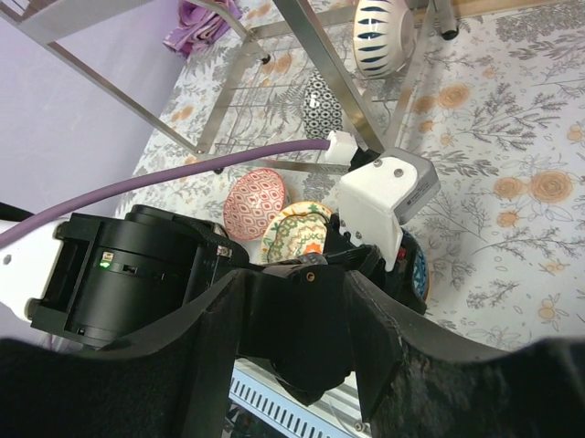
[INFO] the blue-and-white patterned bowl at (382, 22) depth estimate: 44 cm
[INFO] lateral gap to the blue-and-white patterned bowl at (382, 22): right by 11 cm
